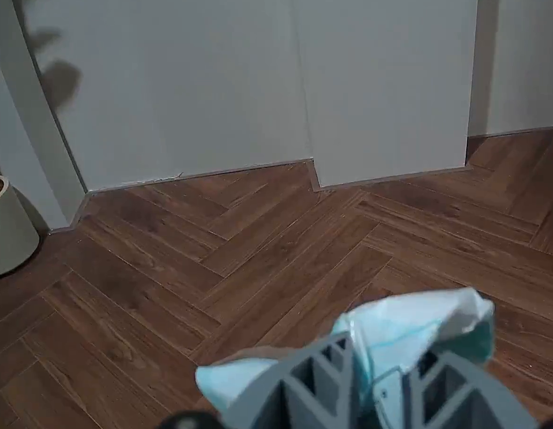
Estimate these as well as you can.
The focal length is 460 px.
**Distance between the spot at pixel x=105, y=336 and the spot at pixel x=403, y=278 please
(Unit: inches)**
27.8 inches

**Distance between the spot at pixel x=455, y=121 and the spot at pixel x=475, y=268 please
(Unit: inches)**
20.4 inches

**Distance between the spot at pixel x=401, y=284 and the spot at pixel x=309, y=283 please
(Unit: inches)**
8.8 inches

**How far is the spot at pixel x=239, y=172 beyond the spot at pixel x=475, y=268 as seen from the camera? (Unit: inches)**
22.0 inches

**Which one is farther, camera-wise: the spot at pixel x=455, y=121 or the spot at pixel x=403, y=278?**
The spot at pixel x=455, y=121

